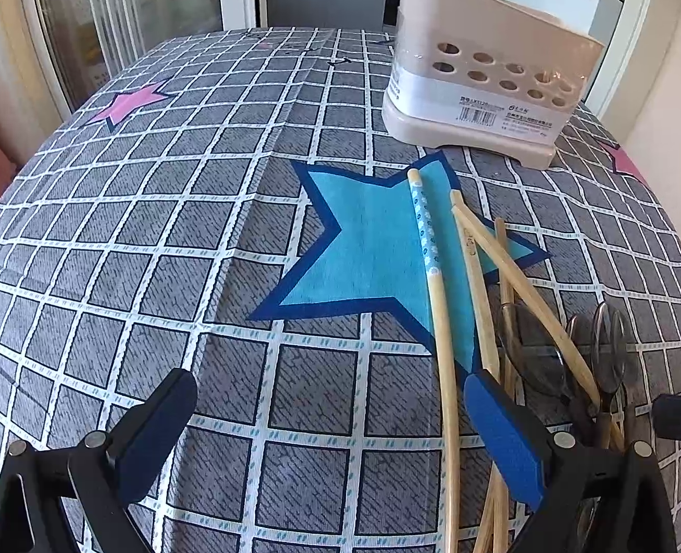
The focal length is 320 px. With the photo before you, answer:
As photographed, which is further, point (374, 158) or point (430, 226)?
point (374, 158)

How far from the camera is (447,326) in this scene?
14.1cm

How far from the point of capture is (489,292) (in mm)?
160

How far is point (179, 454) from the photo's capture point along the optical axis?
10.7cm

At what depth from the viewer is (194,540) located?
87 millimetres

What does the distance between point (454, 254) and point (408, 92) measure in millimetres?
123

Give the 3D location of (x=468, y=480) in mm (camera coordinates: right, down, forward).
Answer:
(55, 87, 109)

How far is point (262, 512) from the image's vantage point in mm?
98

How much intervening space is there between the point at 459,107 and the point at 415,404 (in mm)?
197

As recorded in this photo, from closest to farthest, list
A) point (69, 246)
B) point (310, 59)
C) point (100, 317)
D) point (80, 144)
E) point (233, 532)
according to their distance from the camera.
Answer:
point (233, 532)
point (100, 317)
point (69, 246)
point (80, 144)
point (310, 59)

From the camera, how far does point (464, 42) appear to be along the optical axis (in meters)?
0.153

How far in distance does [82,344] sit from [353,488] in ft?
0.493

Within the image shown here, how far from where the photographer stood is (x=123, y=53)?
0.484 metres

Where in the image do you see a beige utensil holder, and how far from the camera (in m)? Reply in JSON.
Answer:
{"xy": [483, 84], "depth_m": 0.178}

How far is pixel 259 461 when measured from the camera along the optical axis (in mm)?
111

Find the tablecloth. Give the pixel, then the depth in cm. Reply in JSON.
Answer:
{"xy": [170, 235], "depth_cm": 16.7}

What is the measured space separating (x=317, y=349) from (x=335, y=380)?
0.016 meters

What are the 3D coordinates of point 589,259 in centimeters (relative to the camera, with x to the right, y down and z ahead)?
(17.8, -1.3, 17.8)

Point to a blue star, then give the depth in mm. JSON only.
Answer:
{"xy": [369, 246], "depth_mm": 171}

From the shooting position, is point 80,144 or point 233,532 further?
point 80,144
